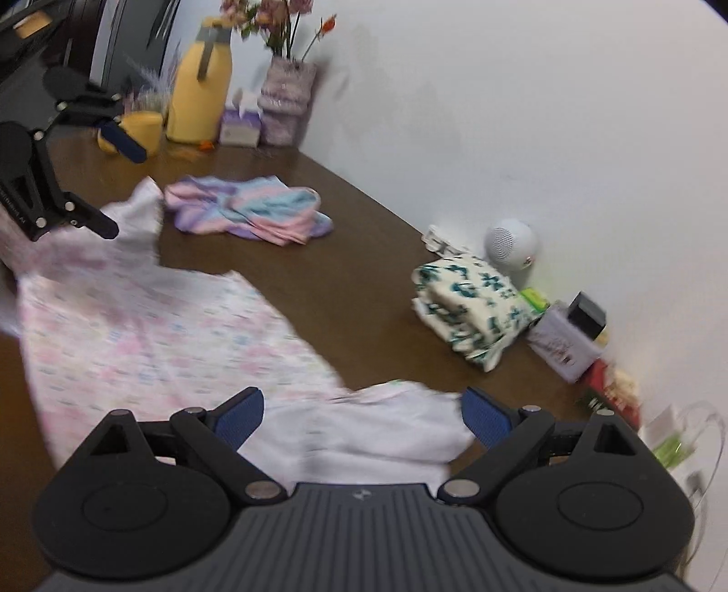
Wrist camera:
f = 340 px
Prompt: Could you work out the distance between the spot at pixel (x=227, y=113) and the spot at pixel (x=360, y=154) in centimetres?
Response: about 35 cm

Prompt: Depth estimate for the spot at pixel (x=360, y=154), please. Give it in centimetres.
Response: about 71 cm

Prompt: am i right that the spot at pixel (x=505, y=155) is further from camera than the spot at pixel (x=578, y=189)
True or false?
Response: true

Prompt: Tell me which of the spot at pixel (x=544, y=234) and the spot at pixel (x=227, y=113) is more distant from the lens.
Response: the spot at pixel (x=227, y=113)

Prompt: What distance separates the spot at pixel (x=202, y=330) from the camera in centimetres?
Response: about 28 cm

